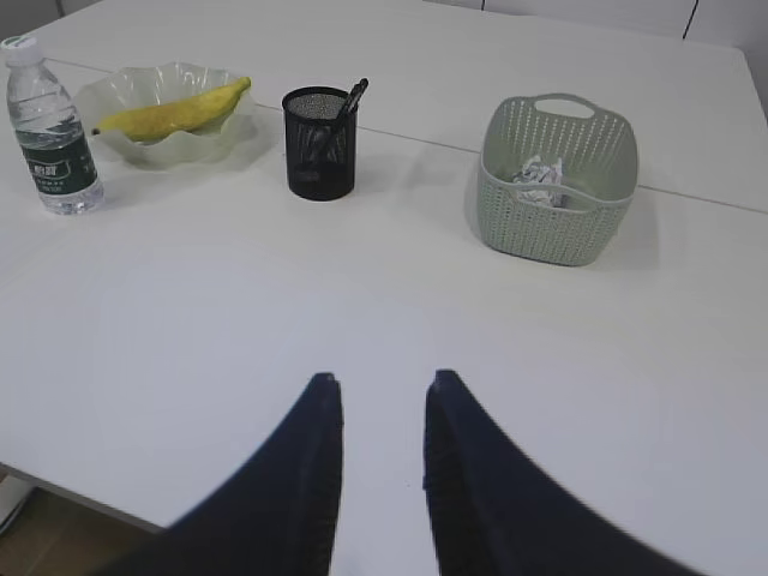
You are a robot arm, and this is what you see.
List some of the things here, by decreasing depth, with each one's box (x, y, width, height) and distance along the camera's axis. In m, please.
white scalloped bowl: [74, 62, 182, 104], 0.788 m
yellow banana: [92, 77, 159, 65], 0.722 m
gray plastic basket: [478, 94, 160, 172], 0.705 m
white crumpled plastic packet: [511, 155, 52, 53], 0.668 m
black mesh pen holder: [282, 86, 76, 116], 0.654 m
clear plastic water bottle: [1, 36, 102, 179], 0.570 m

